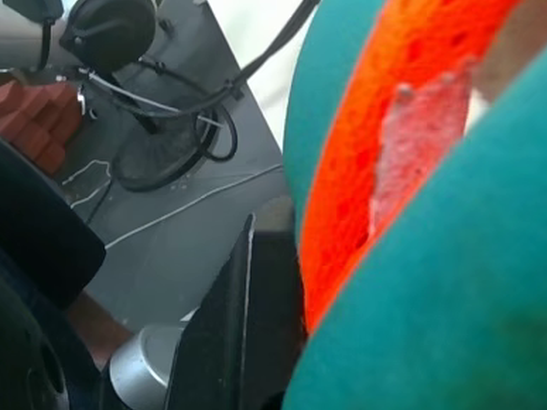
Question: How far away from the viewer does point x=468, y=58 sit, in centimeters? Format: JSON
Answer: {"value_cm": 5.9}

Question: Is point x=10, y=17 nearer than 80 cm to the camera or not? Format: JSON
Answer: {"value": true}

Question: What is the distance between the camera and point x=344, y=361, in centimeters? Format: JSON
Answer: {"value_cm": 5.7}

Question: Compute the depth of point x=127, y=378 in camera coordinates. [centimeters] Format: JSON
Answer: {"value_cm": 47.0}

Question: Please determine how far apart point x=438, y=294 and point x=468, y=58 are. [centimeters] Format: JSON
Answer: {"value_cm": 2.6}

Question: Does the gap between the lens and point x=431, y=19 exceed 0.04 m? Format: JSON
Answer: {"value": true}

